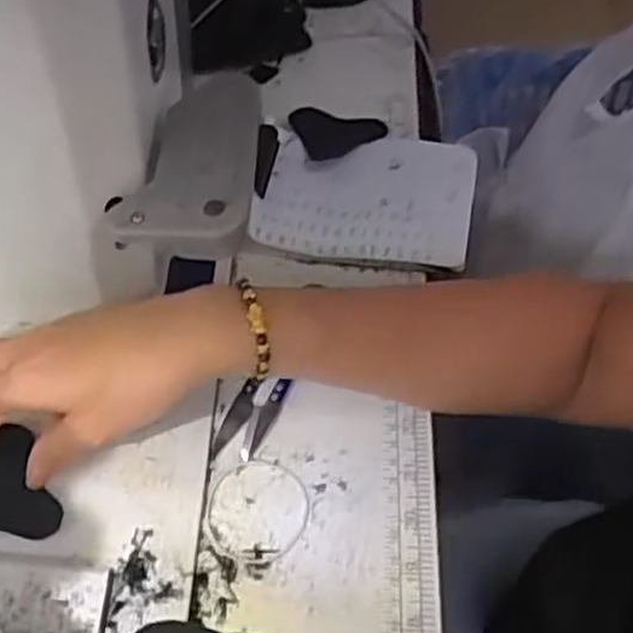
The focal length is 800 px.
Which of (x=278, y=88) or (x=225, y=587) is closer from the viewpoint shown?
(x=225, y=587)

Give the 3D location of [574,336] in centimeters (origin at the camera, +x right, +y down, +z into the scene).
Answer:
(12.6, 1.0, 40.5)

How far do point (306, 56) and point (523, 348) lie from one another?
0.301 meters

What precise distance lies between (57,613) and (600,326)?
0.295m

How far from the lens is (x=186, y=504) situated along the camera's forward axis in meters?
0.402

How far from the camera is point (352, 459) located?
413 millimetres

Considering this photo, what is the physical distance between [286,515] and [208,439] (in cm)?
6.1

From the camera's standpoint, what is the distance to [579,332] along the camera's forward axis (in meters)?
0.406

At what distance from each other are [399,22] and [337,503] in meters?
0.367

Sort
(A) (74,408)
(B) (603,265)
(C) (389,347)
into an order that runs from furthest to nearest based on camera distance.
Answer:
1. (B) (603,265)
2. (C) (389,347)
3. (A) (74,408)

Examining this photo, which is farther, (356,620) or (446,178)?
(446,178)

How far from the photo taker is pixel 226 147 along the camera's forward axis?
1.331 feet

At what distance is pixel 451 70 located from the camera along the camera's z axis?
78.2cm

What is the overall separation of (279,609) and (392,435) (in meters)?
0.106

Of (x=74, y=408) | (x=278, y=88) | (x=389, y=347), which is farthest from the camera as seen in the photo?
(x=278, y=88)

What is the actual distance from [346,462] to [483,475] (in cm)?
29.8

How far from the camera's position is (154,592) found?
372mm

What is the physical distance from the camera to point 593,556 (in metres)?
0.446

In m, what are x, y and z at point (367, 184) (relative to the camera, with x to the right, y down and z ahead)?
(0.032, -0.083, 0.509)

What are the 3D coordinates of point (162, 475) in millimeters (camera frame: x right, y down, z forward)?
(-80, 83, 408)

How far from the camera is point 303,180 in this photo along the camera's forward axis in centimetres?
51.0

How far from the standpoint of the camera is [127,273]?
1.421 ft

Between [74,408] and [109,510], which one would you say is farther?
[109,510]
